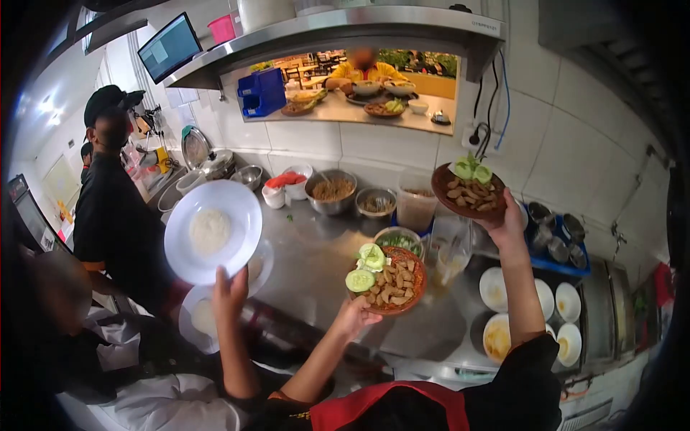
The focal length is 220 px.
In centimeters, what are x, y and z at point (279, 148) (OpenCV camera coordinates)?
(-34.5, -35.4, 105.8)

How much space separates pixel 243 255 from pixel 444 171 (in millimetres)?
436

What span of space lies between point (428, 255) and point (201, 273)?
0.673 metres

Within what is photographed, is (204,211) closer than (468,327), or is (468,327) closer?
(204,211)

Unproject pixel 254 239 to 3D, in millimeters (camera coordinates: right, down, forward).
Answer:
(-170, 40, 381)

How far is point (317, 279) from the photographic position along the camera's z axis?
71.5cm

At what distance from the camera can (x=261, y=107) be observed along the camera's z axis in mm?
948

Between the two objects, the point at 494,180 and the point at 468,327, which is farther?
the point at 468,327

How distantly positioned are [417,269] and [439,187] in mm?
180

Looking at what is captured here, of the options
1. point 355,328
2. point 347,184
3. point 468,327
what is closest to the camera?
point 355,328

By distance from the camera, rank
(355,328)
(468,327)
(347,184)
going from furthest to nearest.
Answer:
1. (347,184)
2. (468,327)
3. (355,328)

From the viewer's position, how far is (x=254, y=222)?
0.402 m

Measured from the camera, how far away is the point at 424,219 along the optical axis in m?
0.779

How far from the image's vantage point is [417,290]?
412mm

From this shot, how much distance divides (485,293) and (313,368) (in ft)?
1.752

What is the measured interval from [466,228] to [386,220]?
33.4 centimetres

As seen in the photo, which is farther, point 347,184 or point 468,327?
point 347,184

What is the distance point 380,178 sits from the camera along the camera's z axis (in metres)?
0.880

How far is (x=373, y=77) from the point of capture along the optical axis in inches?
49.09

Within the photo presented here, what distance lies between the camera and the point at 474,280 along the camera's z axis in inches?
26.56

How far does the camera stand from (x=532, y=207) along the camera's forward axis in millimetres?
633

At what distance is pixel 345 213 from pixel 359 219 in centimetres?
6.8

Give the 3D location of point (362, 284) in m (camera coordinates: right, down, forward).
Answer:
(0.032, 0.137, 0.440)
